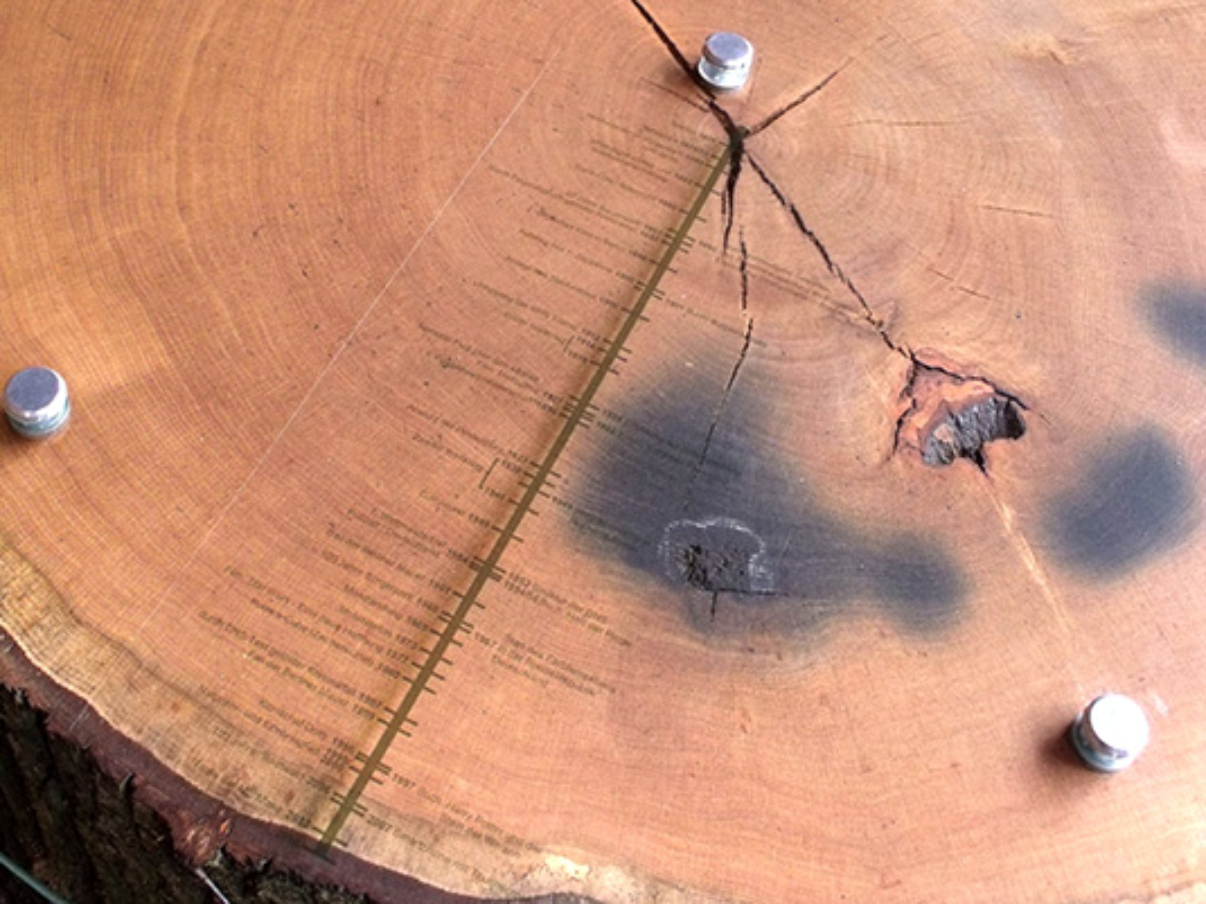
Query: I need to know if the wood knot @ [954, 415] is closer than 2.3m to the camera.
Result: Yes.
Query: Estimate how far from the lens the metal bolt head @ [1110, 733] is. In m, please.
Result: Approximately 1.165m.
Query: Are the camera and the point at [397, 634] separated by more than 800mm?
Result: Yes.
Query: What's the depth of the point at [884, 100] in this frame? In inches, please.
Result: Approximately 55.9in.
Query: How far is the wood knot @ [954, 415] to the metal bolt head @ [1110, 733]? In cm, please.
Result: Approximately 22.0cm.
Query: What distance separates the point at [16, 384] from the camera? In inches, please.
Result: Approximately 48.0in.
